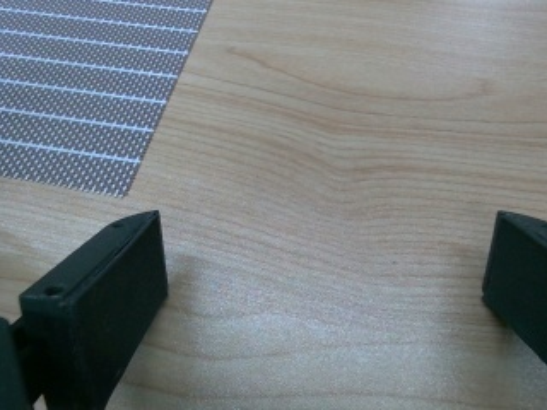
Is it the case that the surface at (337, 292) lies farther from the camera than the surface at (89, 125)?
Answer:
no
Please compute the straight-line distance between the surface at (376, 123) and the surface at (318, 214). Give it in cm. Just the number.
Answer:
4.0
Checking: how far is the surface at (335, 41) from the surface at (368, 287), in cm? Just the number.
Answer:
9.8
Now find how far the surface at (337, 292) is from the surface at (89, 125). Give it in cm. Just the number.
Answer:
9.9
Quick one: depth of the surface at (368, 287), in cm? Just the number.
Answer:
10.0
